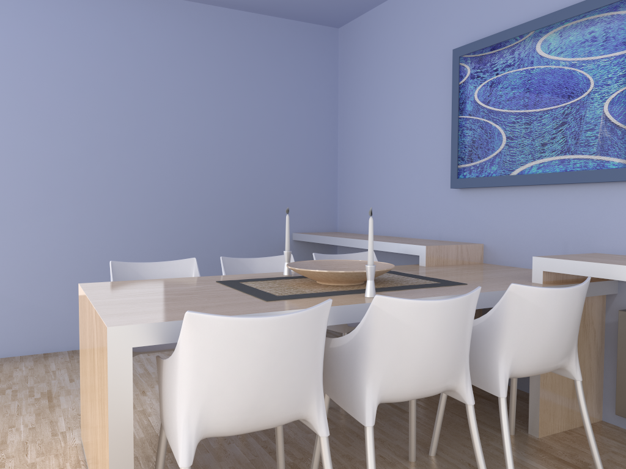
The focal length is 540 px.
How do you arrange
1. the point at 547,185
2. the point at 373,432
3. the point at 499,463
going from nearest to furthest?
the point at 373,432, the point at 499,463, the point at 547,185

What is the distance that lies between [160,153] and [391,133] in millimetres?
1818

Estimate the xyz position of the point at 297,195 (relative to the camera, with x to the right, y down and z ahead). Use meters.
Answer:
(-0.14, -0.35, 4.81)

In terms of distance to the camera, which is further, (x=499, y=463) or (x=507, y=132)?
(x=507, y=132)

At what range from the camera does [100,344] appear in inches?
67.0

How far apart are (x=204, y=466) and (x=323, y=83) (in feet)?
11.7

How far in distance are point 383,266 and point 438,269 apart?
0.65 meters

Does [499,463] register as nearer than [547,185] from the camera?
Yes

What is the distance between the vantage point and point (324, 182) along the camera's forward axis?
194 inches

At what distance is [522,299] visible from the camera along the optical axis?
197 cm

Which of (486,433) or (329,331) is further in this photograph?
(329,331)

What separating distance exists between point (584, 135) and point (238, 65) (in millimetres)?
2825

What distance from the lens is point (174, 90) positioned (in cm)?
427

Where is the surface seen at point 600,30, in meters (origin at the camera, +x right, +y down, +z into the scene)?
(1.39, -0.99, 2.62)

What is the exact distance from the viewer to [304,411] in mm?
1626

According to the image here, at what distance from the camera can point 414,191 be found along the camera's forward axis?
4008mm

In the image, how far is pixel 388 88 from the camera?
14.0 feet

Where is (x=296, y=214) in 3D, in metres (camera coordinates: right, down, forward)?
(-0.14, -0.18, 4.82)

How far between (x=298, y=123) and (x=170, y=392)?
3.56 m

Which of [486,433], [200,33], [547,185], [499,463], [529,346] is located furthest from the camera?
[200,33]

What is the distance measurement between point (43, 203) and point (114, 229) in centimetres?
52

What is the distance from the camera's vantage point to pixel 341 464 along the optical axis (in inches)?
88.4

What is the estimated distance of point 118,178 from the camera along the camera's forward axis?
411 cm
